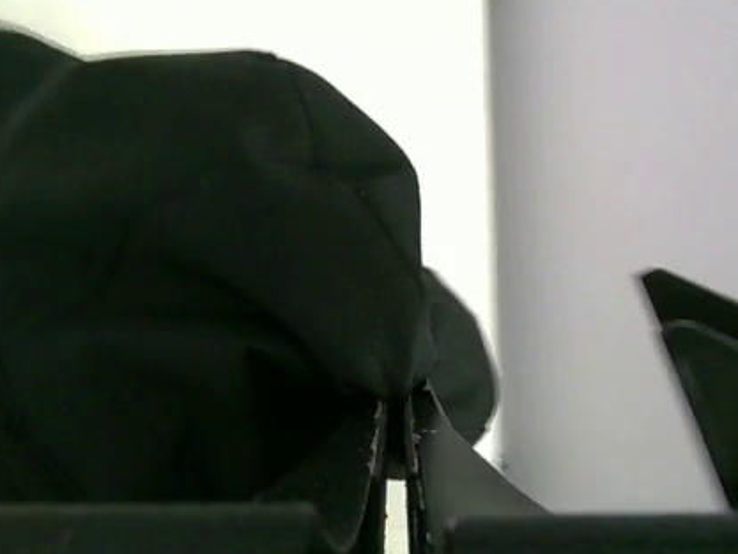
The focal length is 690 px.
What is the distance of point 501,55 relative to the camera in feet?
2.826

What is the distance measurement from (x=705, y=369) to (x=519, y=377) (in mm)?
583

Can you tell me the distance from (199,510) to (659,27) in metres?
0.822

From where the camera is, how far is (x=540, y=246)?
816 millimetres

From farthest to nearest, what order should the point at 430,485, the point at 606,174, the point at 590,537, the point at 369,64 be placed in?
1. the point at 606,174
2. the point at 369,64
3. the point at 430,485
4. the point at 590,537

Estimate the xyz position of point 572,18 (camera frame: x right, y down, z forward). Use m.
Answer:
(0.239, -0.302, 0.809)

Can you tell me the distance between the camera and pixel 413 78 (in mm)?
695

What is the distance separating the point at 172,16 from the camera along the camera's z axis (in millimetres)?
495

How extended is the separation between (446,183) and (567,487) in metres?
0.373

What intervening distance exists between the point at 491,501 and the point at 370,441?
0.091 feet

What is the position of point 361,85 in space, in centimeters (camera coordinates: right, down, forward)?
(-0.6, -17.3, 63.7)

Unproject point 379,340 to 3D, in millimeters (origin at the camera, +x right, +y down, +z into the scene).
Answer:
(2, 12, 128)

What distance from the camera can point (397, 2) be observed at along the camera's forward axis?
68.6 centimetres

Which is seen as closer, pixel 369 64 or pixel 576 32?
pixel 369 64

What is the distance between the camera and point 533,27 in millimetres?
844

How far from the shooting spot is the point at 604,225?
764 millimetres

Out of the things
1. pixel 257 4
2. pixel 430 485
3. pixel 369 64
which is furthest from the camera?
pixel 369 64

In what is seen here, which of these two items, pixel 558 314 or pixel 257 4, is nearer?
pixel 257 4

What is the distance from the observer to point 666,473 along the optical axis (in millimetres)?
700

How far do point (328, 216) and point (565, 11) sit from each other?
78.2 cm

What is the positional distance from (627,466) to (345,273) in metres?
0.695

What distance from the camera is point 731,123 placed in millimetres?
681

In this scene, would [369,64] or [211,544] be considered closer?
[211,544]
